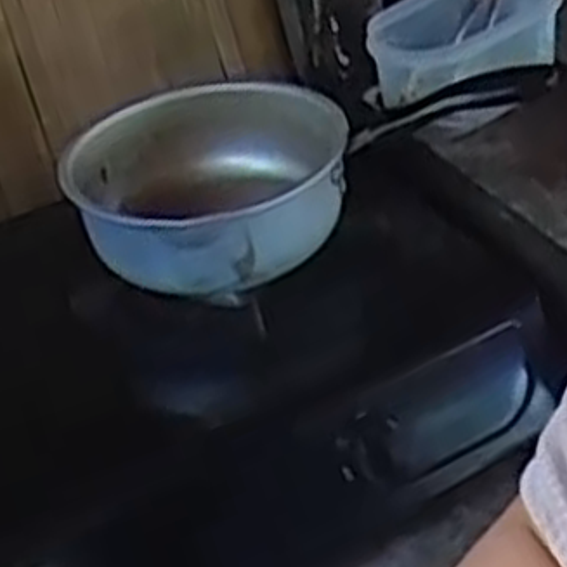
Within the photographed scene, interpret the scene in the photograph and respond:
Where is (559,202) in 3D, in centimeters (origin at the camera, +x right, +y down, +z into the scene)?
(19.4, -5.7, 89.0)

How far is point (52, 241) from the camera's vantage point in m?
0.885

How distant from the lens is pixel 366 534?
0.815 m

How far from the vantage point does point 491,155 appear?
0.972 m

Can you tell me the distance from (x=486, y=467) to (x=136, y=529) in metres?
0.228

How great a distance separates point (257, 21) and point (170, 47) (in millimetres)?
81

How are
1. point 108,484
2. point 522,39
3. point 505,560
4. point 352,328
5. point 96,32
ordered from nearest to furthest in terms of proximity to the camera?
point 505,560 < point 108,484 < point 352,328 < point 522,39 < point 96,32

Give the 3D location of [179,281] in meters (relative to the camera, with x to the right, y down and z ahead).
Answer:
(-0.066, -0.001, 0.823)

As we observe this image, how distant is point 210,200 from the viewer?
0.932 metres

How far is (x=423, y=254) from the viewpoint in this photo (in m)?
0.909

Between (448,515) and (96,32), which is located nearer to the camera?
(448,515)

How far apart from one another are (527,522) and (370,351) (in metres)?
0.466

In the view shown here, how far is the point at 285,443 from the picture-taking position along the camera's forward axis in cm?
79.3

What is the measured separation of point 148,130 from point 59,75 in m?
0.213

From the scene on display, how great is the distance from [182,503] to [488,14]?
1.575 ft

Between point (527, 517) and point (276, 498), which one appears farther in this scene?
point (276, 498)

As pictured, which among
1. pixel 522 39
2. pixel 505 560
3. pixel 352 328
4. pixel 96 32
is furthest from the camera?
pixel 96 32

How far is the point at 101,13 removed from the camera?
1054 mm

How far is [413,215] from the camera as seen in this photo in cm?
90.7

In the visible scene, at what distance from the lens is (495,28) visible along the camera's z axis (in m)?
0.997

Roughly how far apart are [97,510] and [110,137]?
0.267 m

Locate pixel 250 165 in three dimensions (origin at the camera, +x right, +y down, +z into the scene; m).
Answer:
(-0.024, -0.085, 0.923)
